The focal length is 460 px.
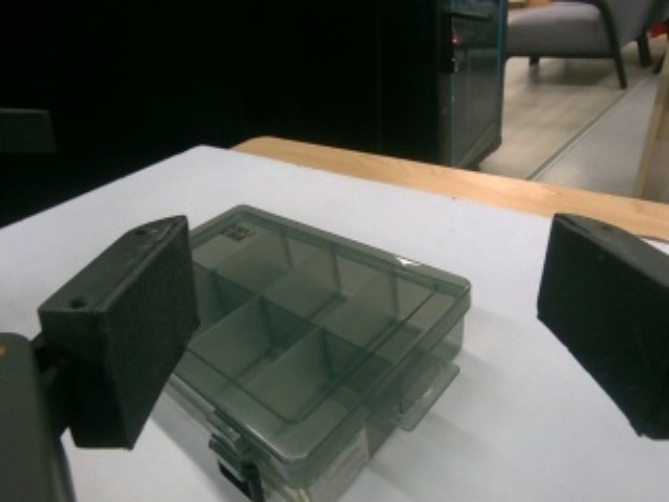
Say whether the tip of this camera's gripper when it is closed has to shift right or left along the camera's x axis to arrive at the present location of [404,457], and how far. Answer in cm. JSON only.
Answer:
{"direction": "right", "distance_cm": 2.4}

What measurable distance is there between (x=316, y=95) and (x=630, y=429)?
1295 millimetres

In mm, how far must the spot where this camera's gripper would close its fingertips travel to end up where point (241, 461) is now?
122

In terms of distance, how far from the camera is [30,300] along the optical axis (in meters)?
0.37

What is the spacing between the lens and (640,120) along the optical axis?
2.29 m

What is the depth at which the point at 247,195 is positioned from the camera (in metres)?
0.48

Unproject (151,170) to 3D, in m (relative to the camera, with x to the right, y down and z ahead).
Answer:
(-0.235, -0.103, 0.582)

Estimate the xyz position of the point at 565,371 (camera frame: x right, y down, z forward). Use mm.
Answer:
(123, 64, 240)

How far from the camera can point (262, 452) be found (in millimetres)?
180

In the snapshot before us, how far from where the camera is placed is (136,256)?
8.3cm

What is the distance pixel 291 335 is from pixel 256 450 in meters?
0.08

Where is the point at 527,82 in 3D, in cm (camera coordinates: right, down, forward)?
(136.0, -118.4, 317.5)

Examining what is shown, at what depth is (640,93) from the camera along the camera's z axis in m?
2.63

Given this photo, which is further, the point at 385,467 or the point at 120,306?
the point at 385,467

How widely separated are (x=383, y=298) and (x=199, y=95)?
1.02 metres

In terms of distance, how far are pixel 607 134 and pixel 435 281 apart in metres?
2.40

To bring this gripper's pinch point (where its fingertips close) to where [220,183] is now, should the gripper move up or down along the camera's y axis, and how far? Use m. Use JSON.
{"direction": "up", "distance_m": 0.084}

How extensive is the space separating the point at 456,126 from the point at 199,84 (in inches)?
38.31

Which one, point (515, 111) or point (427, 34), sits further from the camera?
point (515, 111)

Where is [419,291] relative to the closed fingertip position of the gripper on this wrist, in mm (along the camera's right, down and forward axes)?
(36, 15, 132)

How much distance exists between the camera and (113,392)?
7.1 cm

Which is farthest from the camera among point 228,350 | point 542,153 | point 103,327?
point 542,153

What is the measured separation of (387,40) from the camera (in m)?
1.35

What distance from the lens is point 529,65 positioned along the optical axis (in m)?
3.53

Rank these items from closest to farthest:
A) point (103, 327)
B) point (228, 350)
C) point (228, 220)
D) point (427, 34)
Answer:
1. point (103, 327)
2. point (228, 350)
3. point (228, 220)
4. point (427, 34)

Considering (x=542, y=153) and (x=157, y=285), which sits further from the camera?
(x=542, y=153)

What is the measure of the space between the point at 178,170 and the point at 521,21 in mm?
3113
